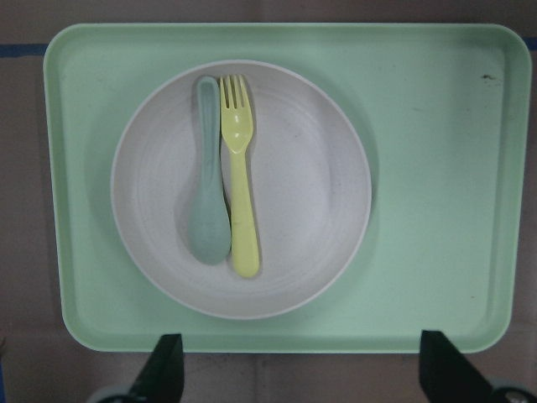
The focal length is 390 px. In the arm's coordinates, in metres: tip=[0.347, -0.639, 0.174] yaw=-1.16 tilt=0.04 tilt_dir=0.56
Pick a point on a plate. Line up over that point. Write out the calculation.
Plate: at (308, 168)
Spot straight below the gripper: (286, 254)
Error right in the image ≈ 0.021 m
Error up in the image ≈ 0.073 m
Image right, in the arm's axes = (cos(yaw), sin(yaw)) = (cos(-1.16), sin(-1.16)) = (0.399, -0.917)
Image up, in the arm's axes = (-sin(yaw), cos(yaw)) = (0.917, 0.399)
Move = error right * image right + error up * image up = 0.021 * (0.399, -0.917) + 0.073 * (0.917, 0.399) = (0.075, 0.010) m
Target = tip + move = (0.347, -0.639) + (0.075, 0.010) = (0.422, -0.629) m
Length of the move = sqrt(0.075^2 + 0.010^2) = 0.076 m
Lined up already (within 0.02 m)? 0.076 >= 0.02, so no
